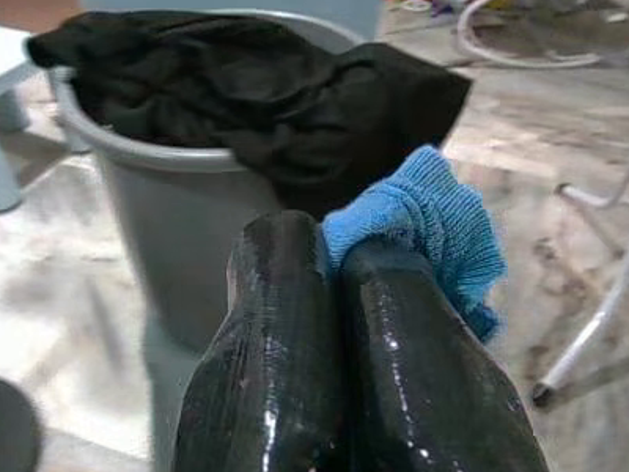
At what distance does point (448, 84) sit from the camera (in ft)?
1.906

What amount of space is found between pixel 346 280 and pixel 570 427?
1039mm

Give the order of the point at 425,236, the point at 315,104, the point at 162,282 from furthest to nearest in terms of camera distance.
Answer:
1. the point at 162,282
2. the point at 315,104
3. the point at 425,236

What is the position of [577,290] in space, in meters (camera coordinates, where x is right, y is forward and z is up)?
(0.492, 1.230, -0.101)

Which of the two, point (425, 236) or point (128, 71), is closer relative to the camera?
point (425, 236)

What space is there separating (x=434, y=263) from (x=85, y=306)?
3.858ft

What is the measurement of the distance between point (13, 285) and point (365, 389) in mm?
1291

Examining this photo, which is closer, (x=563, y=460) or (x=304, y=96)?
(x=304, y=96)

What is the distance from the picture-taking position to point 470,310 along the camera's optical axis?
101 mm

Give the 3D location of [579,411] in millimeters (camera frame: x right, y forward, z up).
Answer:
(409, 1023, -271)

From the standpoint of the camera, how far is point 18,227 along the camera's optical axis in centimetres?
134.5

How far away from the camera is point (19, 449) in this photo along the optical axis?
0.940m

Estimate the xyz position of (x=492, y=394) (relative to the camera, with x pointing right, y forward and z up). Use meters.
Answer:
(0.017, 0.063, -0.015)

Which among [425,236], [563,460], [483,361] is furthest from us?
[563,460]

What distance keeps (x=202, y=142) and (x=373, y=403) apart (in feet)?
1.582

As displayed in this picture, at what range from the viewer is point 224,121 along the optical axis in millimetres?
552

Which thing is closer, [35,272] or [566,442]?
[566,442]

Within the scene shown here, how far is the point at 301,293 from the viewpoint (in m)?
0.072

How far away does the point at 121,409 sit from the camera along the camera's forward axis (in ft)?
3.325

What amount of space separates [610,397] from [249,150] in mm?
822

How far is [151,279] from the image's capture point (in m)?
0.691

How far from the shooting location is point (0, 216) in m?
1.372

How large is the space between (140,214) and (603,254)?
1.025 meters
